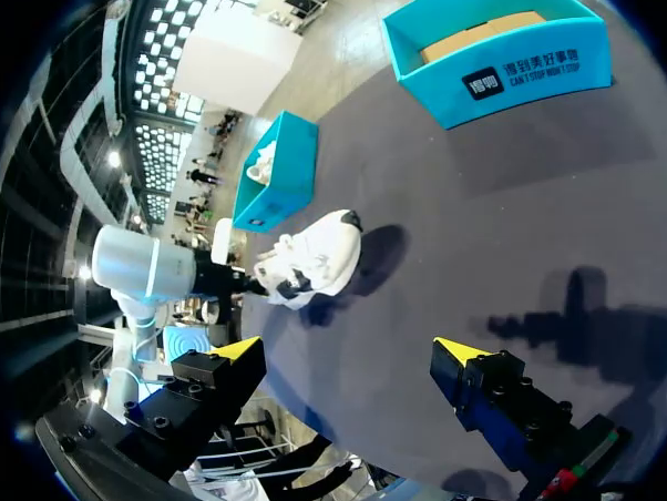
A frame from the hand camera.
deeper object, point (x=409, y=297) vs point (x=295, y=396): point (x=295, y=396)
deeper object, point (x=246, y=194) vs point (x=459, y=88): point (x=246, y=194)
deeper object, point (x=339, y=59) vs point (x=178, y=217): point (x=178, y=217)
straight-line distance point (x=409, y=297) to point (x=459, y=88) (centimeters): 34.4
point (x=295, y=396)–point (x=246, y=194) distance (centimeters): 77.3
point (x=339, y=59)–point (x=278, y=419) distance (centimeters): 480.0
